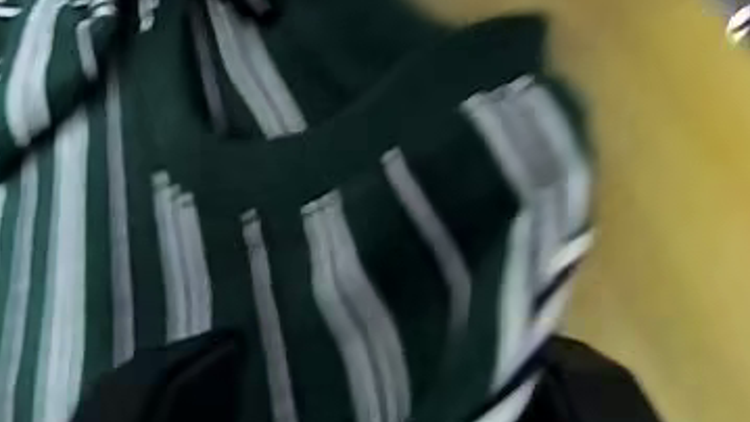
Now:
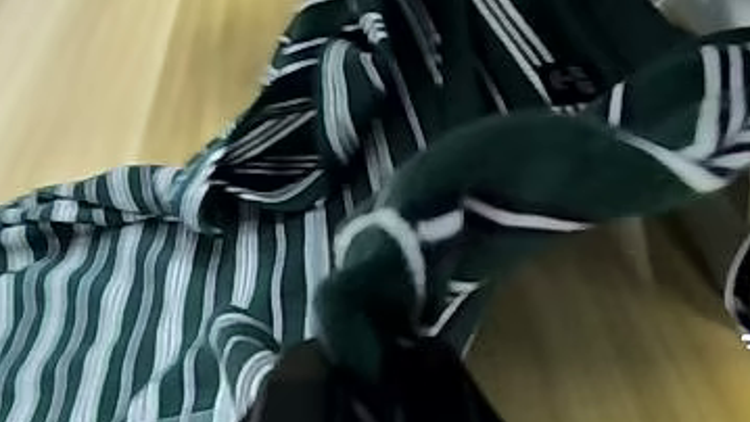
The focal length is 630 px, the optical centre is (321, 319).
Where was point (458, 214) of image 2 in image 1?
moved
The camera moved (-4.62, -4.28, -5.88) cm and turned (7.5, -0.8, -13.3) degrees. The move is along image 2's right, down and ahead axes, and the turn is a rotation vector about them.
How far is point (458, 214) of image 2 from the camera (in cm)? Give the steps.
Same point in image 1: it moved, so can't triangulate
Depth: about 7.4 cm
